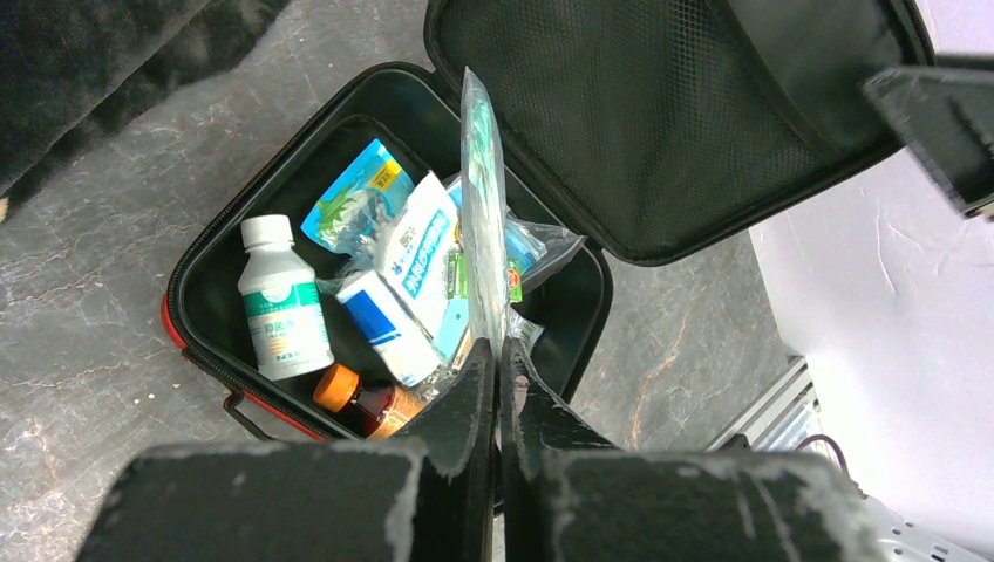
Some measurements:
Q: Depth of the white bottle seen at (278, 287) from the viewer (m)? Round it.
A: The white bottle seen at (278, 287) sits about 0.30 metres away.
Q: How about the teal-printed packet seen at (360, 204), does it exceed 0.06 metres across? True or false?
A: false
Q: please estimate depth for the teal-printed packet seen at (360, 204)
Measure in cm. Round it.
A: I'd say 36 centimetres.
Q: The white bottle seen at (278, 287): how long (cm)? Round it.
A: I'd put the white bottle seen at (278, 287) at 10 centimetres.
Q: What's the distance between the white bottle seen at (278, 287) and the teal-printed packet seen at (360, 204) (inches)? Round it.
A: Looks like 4 inches.
